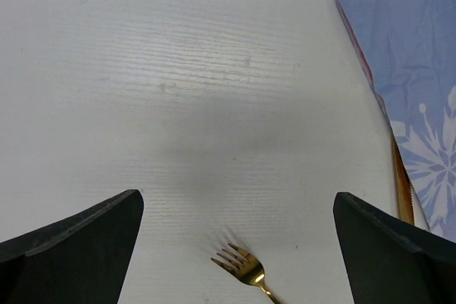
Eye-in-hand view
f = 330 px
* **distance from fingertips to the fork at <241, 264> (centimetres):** 14
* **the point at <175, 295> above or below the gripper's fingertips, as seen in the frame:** below
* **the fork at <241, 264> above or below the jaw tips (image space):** below
